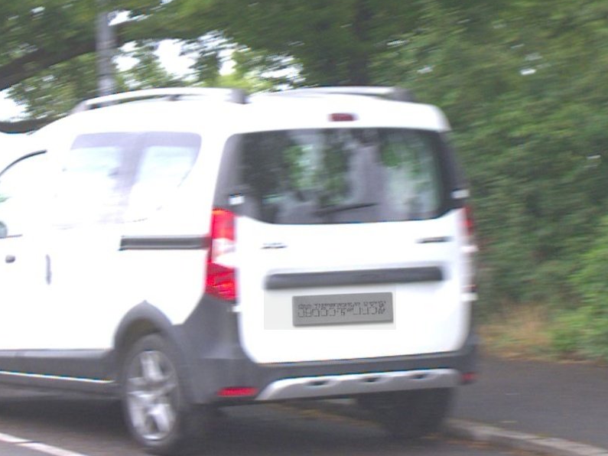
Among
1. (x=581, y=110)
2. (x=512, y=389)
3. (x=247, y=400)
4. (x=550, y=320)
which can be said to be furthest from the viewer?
(x=581, y=110)

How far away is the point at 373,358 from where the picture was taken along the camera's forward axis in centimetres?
1293

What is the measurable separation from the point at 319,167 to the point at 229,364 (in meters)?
1.05

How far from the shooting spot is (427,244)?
13123mm

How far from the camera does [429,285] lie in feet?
42.9

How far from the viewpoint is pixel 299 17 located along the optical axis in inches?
805

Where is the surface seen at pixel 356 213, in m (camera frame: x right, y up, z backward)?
(0.26, 0.07, -12.92)

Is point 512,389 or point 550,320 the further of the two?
point 550,320

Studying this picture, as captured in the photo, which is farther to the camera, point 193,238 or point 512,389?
point 512,389

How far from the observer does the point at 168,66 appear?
29.6 m

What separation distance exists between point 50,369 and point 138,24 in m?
12.7

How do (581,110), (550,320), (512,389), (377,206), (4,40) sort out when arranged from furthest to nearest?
1. (4,40)
2. (581,110)
3. (550,320)
4. (512,389)
5. (377,206)

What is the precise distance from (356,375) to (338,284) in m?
0.46

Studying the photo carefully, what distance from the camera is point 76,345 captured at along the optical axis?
546 inches

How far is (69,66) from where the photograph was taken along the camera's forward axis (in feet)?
100

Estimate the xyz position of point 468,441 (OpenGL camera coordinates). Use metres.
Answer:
(0.86, -1.11, -13.78)

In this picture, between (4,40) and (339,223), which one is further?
(4,40)

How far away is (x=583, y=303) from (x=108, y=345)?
516 centimetres

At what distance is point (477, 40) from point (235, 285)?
6.53 meters

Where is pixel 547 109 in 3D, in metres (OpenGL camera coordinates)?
(1.69, 0.81, -18.31)

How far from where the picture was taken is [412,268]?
514 inches

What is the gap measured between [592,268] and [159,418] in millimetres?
5526

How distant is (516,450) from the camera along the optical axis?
13.3 m
